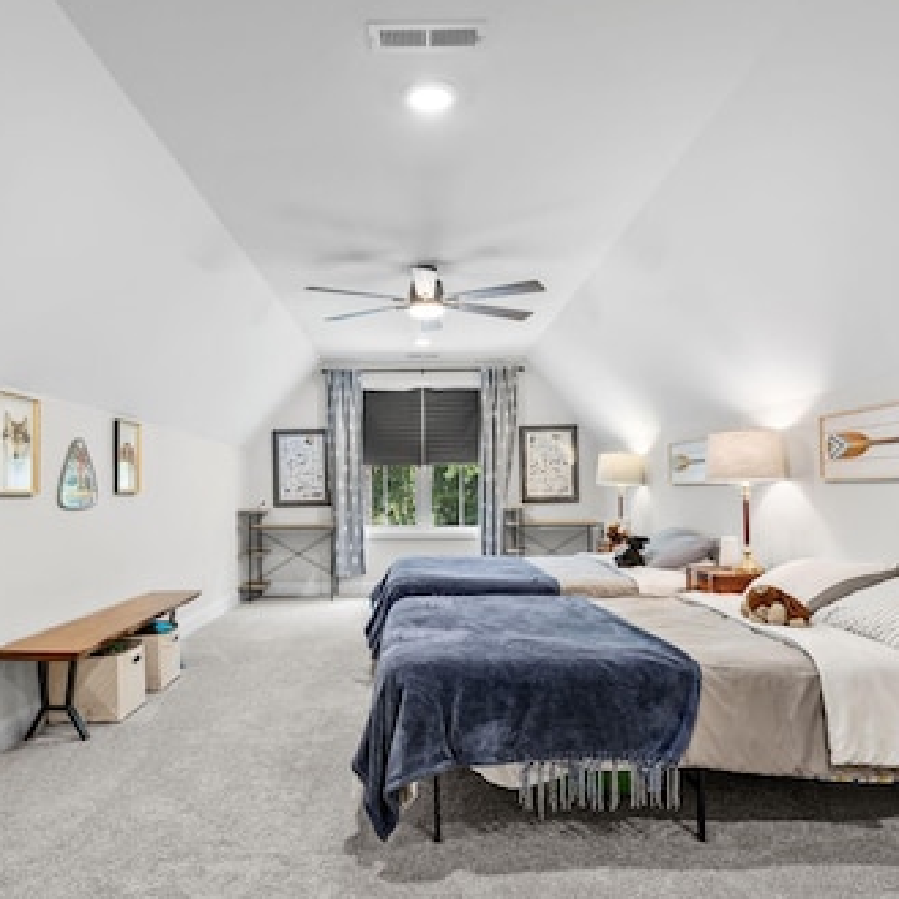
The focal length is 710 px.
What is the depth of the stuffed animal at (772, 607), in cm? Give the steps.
Edges: (744, 601), (809, 615)
Actual size ≈ 29.0 cm
Size in pixels = √((809 − 744)² + (615 − 601)²) = 66 px
Distance from the camera = focal length × actual size ÷ size in pixels = 710 × 29.0 ÷ 66 = 312.0 cm
